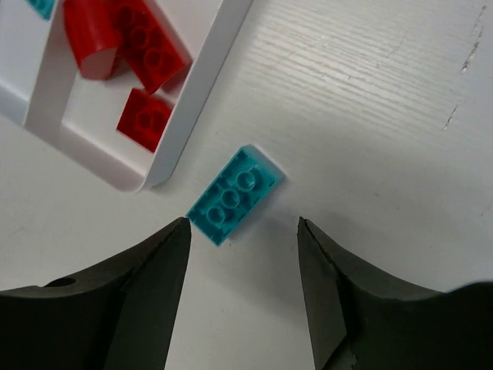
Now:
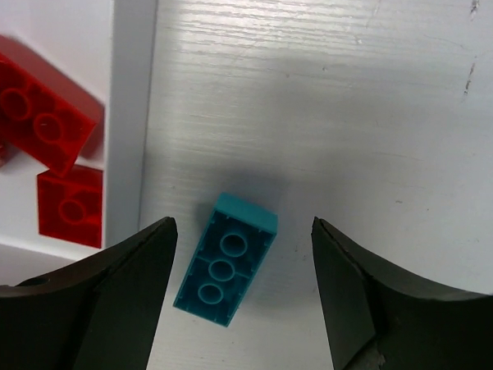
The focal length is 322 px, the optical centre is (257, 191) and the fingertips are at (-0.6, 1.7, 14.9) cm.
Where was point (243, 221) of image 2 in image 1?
[257, 164]
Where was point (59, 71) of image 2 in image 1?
[172, 28]
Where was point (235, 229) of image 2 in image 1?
[249, 170]
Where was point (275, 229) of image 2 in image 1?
[277, 179]
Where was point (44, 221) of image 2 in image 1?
[123, 121]
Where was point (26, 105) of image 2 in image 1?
[145, 39]
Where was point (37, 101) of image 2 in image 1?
[153, 39]
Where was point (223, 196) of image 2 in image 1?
[249, 145]
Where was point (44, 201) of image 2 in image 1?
[129, 107]
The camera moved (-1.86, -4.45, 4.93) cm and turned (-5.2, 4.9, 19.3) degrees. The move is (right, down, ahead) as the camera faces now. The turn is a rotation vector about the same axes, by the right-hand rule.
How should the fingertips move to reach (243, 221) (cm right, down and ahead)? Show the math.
Match in image 1: (257, 164)
Lens distortion: small
With the camera's turn undone = (257, 164) rotated by (5.2, -4.9, -19.3) degrees = (216, 141)
Parallax in y = 141 - 221 = -80 px
Pixels from centre = 141 - 191 = -50 px
Depth = (focal length × move down - pixels from centre × move ahead) / parallax = (322 × (-4.45) - (-50) × 4.93) / (-80) = (-1432.9 - (-246.5)) / (-80) = -1186.4 / (-80) = 14.8 cm
Right of the camera = (x - centre x) × depth / focal length = (243 - 257) × 14.8 / 322 = -0.6 cm
Down from the camera = (y - centre y) × depth / focal length = (221 - 191) × 14.8 / 322 = 1.4 cm
Offset = (right, down, depth) - fingertips = (-0.6, 1.4, 14.8) - (-0.6, 1.7, 14.9) = (0.0, -0.3, -0.1) cm
Between the fingers? yes
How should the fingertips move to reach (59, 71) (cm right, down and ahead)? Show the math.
Match in image 1: (172, 28)
Lens distortion: small
With the camera's turn undone = (172, 28) rotated by (5.2, -4.9, -19.3) degrees = (78, 30)
Parallax in y = 30 - 71 = -41 px
Pixels from centre = 30 - 191 = -161 px
Depth = (focal length × move down - pixels from centre × move ahead) / parallax = (322 × (-4.45) - (-161) × 4.93) / (-41) = (-1432.9 - (-793.73)) / (-41) = -639.17 / (-41) = 15.6 cm
Right of the camera = (x - centre x) × depth / focal length = (59 - 257) × 15.6 / 322 = -9.6 cm
Down from the camera = (y - centre y) × depth / focal length = (71 - 191) × 15.6 / 322 = -5.8 cm
Offset = (right, down, depth) - fingertips = (-9.6, -5.8, 15.6) - (-0.6, 1.7, 14.9) = (-9.0, -7.5, 0.7) cm
Between the fingers? no
